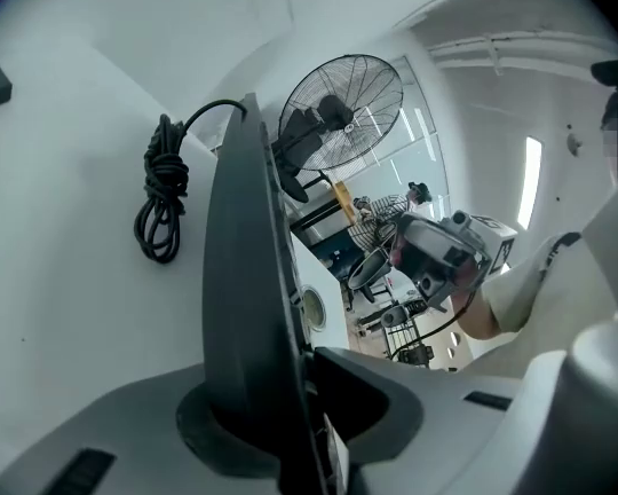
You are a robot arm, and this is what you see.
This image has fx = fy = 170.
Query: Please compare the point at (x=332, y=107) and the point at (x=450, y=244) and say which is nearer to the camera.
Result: The point at (x=450, y=244)
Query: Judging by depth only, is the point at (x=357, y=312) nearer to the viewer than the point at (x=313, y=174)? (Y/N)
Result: N
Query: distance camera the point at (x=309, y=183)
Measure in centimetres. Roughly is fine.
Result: 182 cm
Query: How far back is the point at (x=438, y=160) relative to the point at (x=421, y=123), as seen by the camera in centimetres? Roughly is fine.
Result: 31 cm
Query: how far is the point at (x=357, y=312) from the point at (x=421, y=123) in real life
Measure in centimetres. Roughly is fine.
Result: 328 cm
